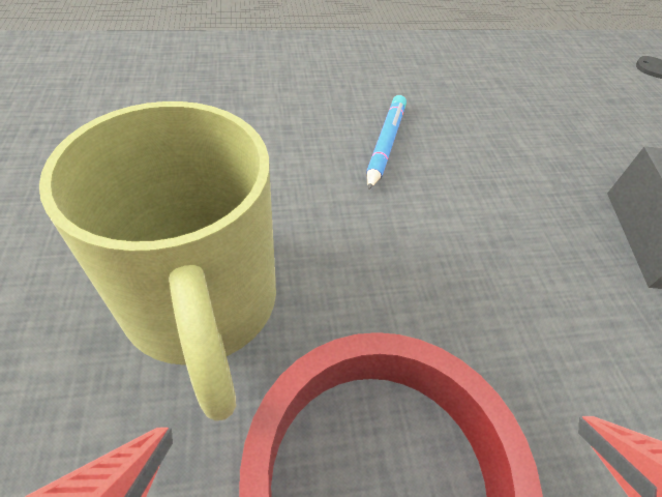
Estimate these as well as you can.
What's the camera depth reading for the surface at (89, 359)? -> Somewhere near 0.175 m.
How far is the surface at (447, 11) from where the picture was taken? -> About 2.147 m from the camera.
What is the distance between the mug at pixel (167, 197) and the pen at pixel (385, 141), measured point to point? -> About 0.131 m apart.
